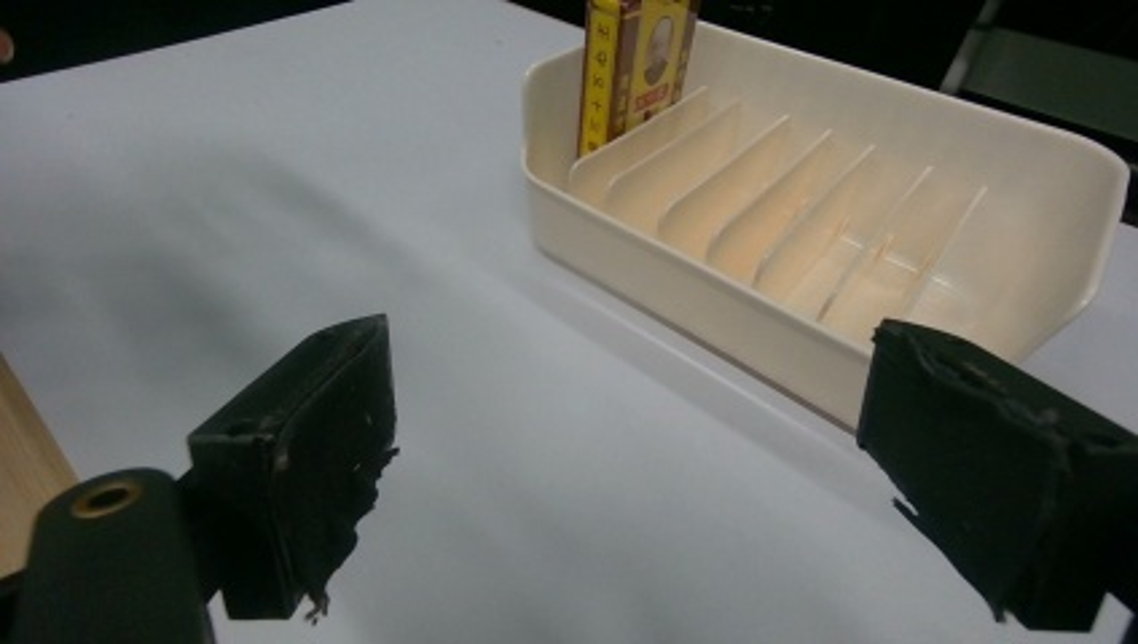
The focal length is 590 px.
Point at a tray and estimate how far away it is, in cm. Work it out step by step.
Pixel: (699, 307)
Opposite edges: (523, 150), (1073, 316)
Size in the image = sqrt((1073 - 523)**2 + (316 - 150)**2) = 575 px
Real size ~ 23.0 cm
Depth = focal length * real size / size in the image = 590 * 23.0 / 575 = 23.6 cm
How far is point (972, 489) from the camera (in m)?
0.068
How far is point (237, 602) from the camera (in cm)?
6.7
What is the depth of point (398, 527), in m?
0.211
